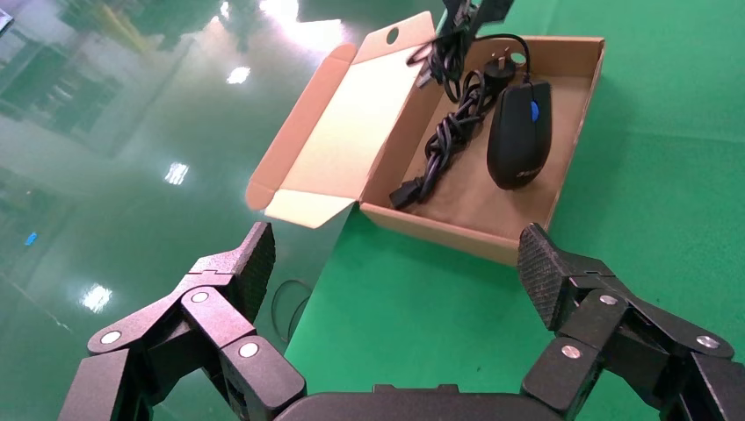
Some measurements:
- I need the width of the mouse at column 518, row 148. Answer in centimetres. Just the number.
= 4.9
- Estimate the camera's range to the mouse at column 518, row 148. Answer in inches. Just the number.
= 12.5
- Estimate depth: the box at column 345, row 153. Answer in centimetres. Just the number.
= 46.5
